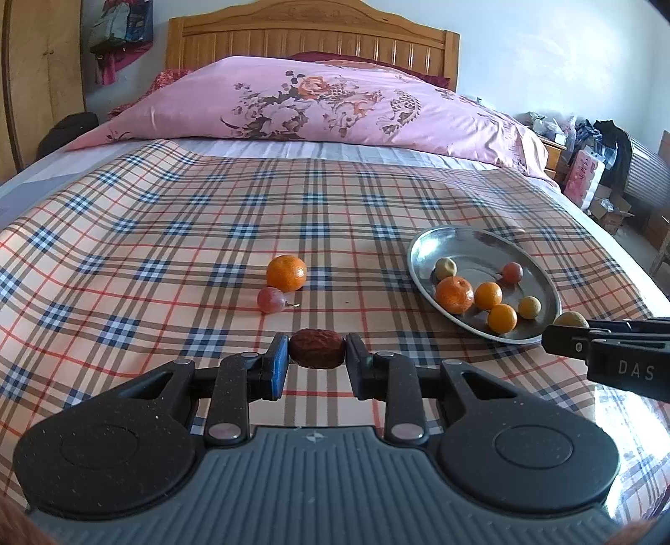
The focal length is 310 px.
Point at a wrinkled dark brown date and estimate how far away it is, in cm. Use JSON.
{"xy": [315, 349], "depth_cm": 13.1}
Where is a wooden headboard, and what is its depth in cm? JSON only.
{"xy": [264, 27], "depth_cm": 153.9}
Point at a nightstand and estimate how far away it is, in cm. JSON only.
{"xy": [555, 148], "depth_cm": 164.1}
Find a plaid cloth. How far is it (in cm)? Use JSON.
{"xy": [138, 267], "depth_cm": 34.4}
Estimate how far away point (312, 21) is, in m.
1.531
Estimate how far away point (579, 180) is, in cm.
172.0
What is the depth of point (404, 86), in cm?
98.3
